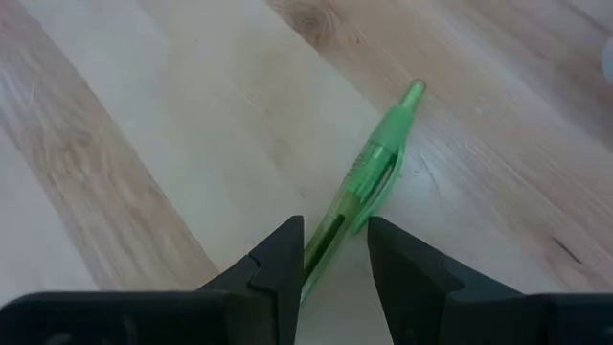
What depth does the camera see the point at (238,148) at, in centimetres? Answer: 12.8 centimetres.
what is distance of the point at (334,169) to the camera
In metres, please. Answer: 0.119 metres.
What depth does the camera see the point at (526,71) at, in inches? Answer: 4.4 inches.
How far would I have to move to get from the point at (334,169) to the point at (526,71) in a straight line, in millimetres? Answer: 78 millimetres.
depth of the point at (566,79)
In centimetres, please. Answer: 10.9 centimetres.
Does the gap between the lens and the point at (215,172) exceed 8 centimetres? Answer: Yes.
